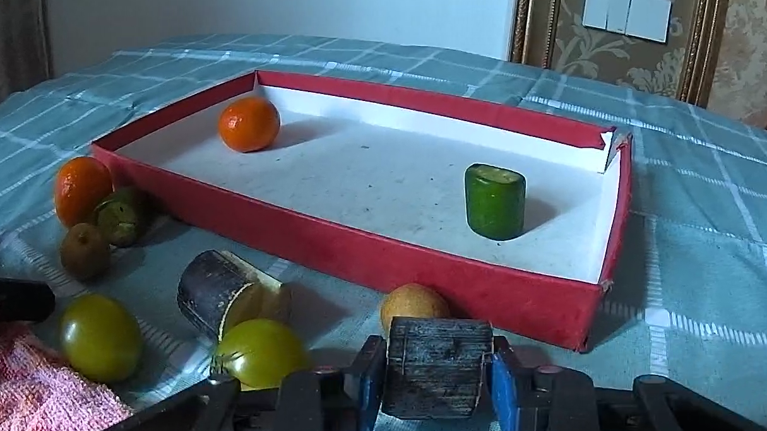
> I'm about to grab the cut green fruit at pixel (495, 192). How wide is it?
3.0 cm or so.
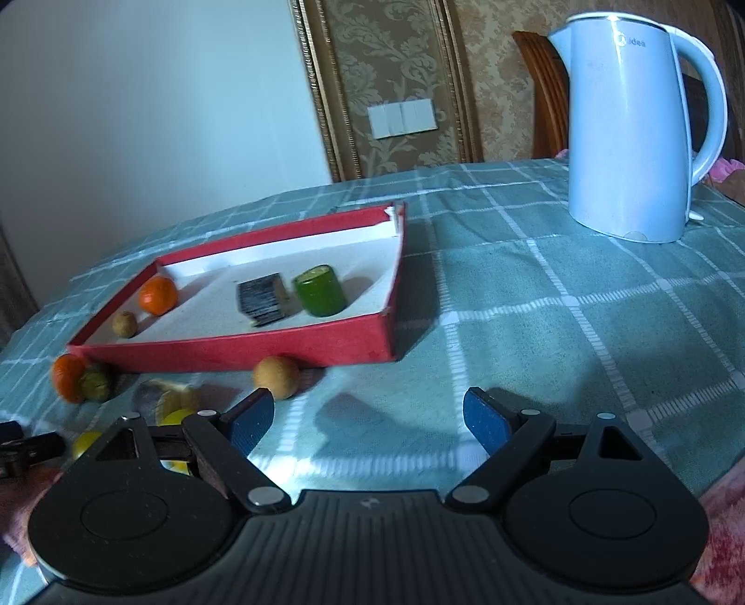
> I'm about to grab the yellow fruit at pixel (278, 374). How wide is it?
2.6 cm or so.
